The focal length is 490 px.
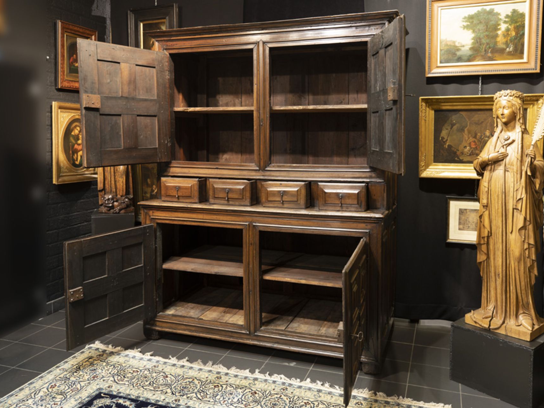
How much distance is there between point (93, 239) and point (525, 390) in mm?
2824

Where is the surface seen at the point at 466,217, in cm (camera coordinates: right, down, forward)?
(153, 10, 385)

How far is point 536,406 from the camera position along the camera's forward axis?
9.45 ft

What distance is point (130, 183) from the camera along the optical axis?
15.1 ft

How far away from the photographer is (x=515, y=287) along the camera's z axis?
297cm

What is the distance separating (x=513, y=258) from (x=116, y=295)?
261 cm

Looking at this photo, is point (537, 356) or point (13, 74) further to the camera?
point (13, 74)

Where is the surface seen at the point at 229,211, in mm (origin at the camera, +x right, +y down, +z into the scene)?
(-306, 55, 3484)

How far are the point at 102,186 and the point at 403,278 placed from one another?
2807mm

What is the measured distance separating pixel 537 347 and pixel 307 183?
1710 mm

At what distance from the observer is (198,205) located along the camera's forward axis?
3561 millimetres

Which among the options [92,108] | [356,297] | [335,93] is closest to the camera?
[356,297]

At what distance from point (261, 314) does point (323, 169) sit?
1132 mm

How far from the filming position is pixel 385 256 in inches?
134

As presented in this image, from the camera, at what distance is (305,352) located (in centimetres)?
334

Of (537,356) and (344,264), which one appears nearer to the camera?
(537,356)

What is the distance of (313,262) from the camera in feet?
12.4

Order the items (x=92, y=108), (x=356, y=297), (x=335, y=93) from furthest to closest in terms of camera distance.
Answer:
(x=335, y=93) > (x=92, y=108) > (x=356, y=297)

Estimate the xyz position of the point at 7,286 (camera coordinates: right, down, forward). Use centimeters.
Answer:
(-214, 67, 393)

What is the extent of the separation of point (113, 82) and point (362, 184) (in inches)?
71.9

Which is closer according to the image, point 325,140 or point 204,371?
point 204,371

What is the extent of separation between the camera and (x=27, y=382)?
3121 mm

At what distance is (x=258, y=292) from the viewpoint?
3.45m
